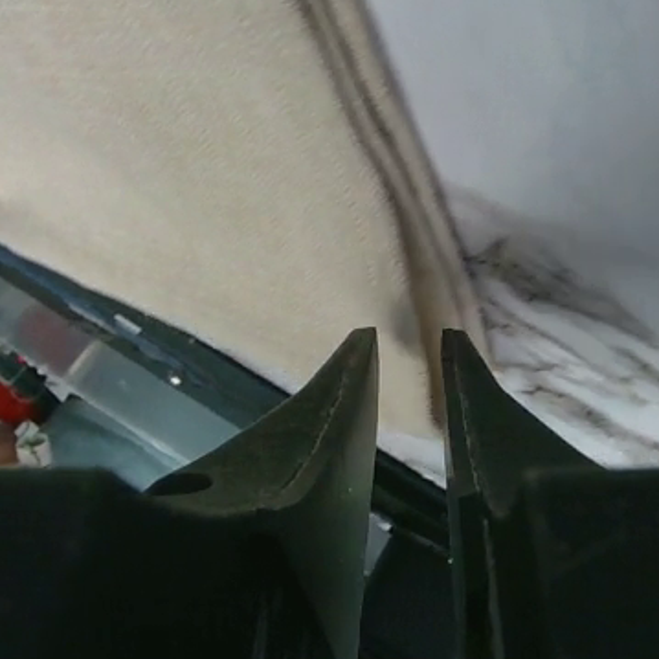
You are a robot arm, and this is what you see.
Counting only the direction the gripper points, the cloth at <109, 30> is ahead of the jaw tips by 5.4 centimetres.
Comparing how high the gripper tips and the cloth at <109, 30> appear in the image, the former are lower.
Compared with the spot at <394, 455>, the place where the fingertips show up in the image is higher.
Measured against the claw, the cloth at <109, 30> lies left.
